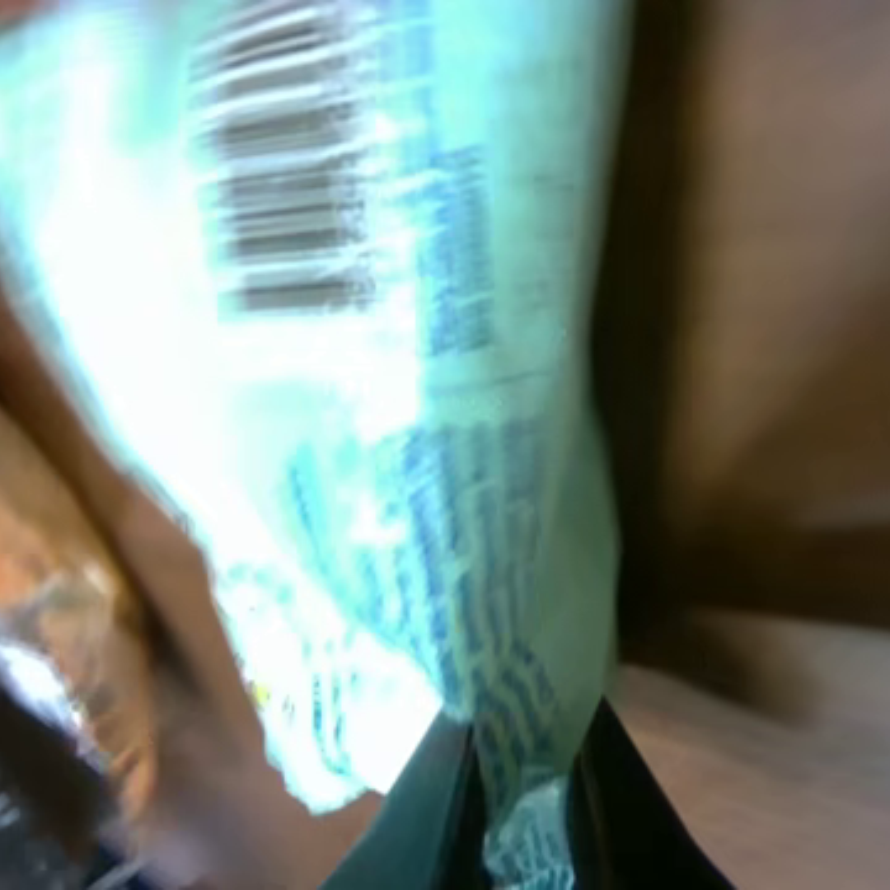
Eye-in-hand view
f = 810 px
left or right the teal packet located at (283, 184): left
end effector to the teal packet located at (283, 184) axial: 2.2 centimetres
